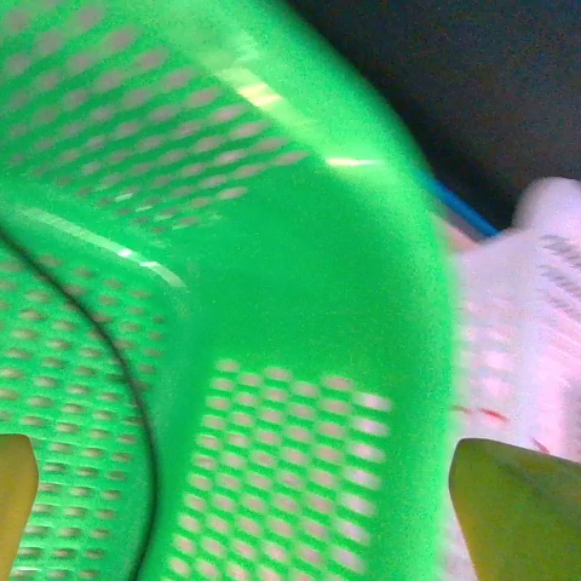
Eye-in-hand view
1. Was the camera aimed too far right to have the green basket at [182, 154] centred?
yes
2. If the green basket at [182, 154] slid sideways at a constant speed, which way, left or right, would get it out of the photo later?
right
